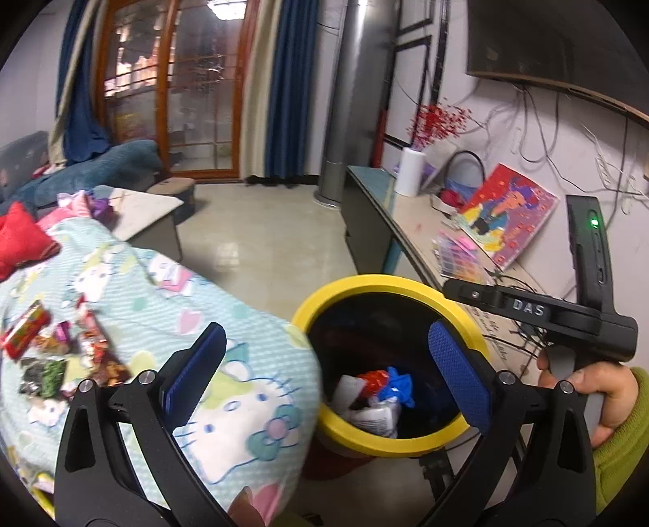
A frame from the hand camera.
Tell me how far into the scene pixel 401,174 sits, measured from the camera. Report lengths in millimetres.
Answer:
961 millimetres.
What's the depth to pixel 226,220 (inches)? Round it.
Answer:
60 inches.
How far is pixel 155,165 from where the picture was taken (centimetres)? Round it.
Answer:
177 centimetres.
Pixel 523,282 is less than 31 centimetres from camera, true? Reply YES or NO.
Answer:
NO.
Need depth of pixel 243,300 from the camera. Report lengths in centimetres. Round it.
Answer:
100 centimetres.
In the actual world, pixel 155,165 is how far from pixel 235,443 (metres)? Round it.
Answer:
2.41 metres.
